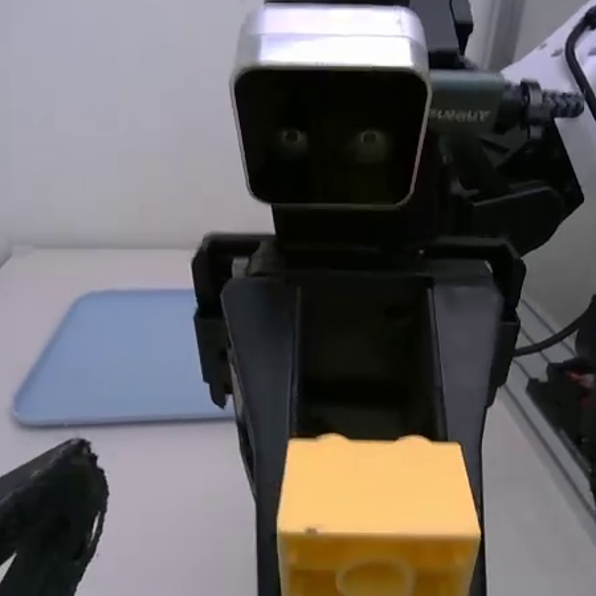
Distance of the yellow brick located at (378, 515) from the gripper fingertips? 15 millimeters, roughly.
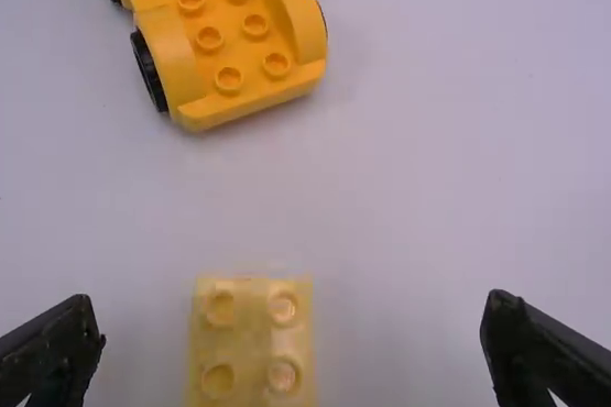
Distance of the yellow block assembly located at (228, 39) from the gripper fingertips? 89 millimeters, roughly.
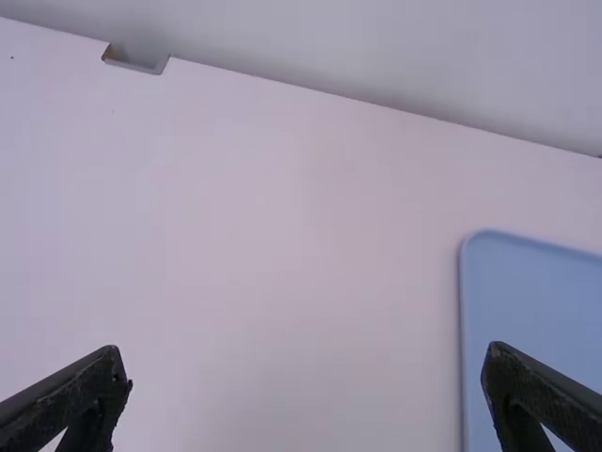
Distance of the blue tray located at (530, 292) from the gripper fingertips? 321 millimeters, roughly.
